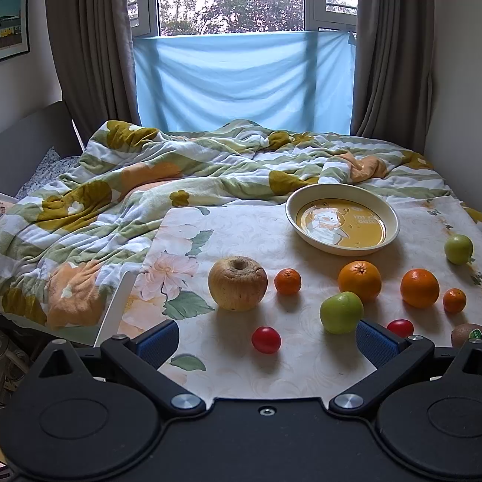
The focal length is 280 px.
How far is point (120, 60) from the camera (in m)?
1.022
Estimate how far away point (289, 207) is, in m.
0.463
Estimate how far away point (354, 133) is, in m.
1.484
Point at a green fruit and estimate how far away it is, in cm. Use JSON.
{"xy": [459, 246], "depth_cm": 37.7}
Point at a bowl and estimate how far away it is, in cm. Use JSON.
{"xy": [313, 193], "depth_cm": 51.4}
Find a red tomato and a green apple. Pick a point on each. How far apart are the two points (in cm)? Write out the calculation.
Red tomato: at (266, 340), depth ~ 29.2 cm
Green apple: at (342, 310), depth ~ 29.7 cm
Offset in the image plane ~ 9.0 cm
Depth offset = 29.7 - 29.2 = 0.5 cm
Total distance = sqrt(offset in the image plane**2 + depth offset**2) = sqrt(9.0**2 + 0.5**2) = 9.0 cm
